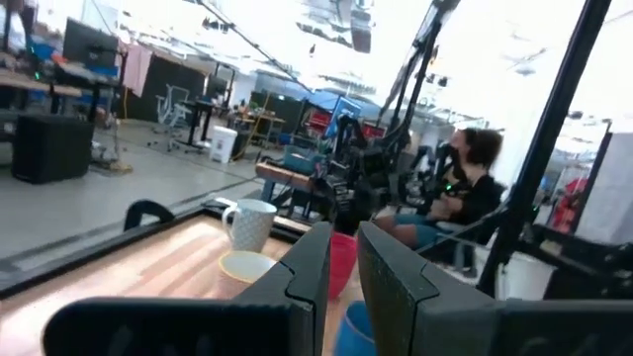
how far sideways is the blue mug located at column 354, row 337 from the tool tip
right by 1 inch
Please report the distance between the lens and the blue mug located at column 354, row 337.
approximately 13 inches
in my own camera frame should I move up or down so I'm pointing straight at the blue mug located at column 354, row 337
down
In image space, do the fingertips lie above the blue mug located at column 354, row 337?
yes
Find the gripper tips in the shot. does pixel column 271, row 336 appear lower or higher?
lower
